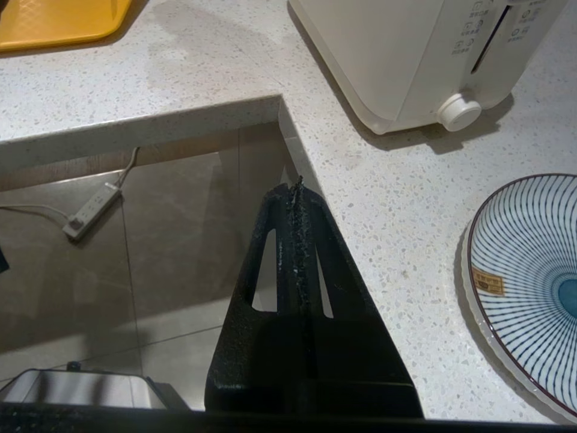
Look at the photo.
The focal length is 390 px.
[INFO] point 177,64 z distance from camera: 37 centimeters.
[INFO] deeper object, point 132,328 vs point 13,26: Point 132,328.
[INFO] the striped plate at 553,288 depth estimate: 29 centimeters.
